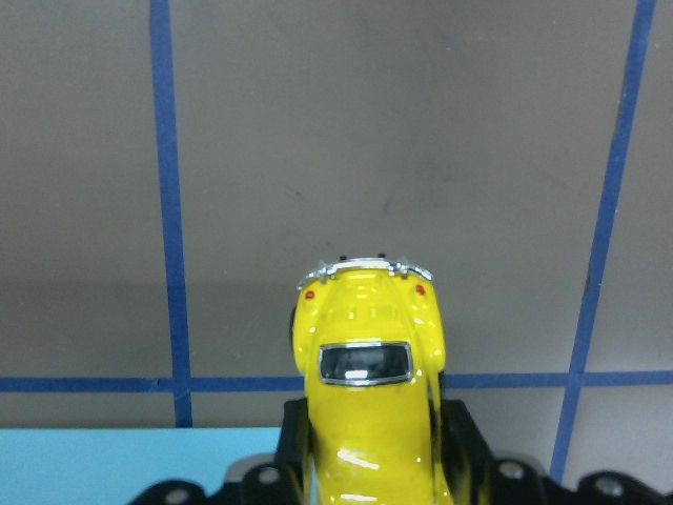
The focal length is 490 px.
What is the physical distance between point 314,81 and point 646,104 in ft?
0.579

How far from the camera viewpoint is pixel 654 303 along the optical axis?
29.3 cm

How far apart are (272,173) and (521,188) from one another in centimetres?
13.5

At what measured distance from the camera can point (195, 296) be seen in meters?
0.272

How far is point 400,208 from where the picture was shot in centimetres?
26.6

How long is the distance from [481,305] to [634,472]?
0.171m

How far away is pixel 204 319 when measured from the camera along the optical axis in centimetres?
27.6

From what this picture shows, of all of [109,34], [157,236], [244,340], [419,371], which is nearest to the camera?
[419,371]

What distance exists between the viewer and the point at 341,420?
137 mm

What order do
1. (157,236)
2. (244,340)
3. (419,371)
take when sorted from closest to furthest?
(419,371)
(157,236)
(244,340)

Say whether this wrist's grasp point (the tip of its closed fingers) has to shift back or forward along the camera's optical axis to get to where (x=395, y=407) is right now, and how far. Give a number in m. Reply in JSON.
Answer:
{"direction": "back", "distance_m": 0.023}

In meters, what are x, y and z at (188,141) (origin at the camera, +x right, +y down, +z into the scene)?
(-0.076, -0.057, 0.249)

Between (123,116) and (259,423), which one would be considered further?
(259,423)

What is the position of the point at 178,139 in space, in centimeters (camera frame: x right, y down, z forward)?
(-8.2, -5.8, 24.9)

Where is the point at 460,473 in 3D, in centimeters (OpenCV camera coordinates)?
(3.3, 6.0, 13.2)

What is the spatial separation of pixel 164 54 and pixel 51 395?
0.663ft

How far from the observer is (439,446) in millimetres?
149

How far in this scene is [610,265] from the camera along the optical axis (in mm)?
284

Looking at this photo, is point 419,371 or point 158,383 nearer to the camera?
point 419,371

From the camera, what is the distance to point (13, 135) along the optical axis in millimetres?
243

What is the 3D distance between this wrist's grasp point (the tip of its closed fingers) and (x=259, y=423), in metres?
0.156

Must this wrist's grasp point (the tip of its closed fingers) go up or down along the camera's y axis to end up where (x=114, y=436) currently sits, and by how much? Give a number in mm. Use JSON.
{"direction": "down", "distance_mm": 51}

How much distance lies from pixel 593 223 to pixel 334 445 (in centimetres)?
21.2

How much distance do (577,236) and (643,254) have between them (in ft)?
0.140

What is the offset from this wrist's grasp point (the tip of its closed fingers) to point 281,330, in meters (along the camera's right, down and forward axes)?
(-0.045, -0.013, 0.121)

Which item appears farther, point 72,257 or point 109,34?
point 72,257

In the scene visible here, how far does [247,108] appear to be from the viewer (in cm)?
24.7
